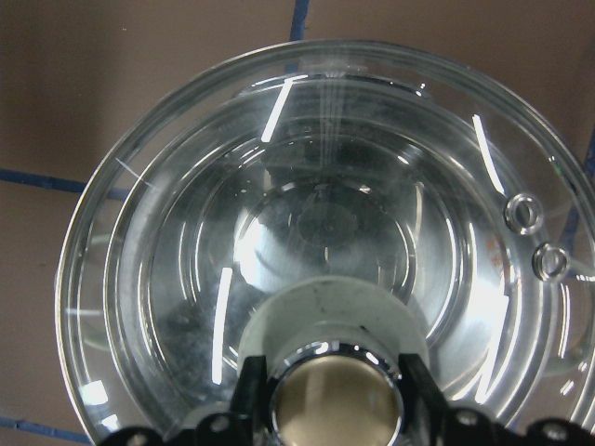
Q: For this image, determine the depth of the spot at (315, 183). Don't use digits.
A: Twenty-six centimetres
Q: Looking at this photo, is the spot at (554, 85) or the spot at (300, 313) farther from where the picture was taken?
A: The spot at (554, 85)
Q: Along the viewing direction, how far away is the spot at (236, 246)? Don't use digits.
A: Twenty-seven centimetres
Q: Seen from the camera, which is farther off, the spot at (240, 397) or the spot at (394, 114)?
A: The spot at (394, 114)
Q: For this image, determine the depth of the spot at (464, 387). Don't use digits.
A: Twenty-five centimetres
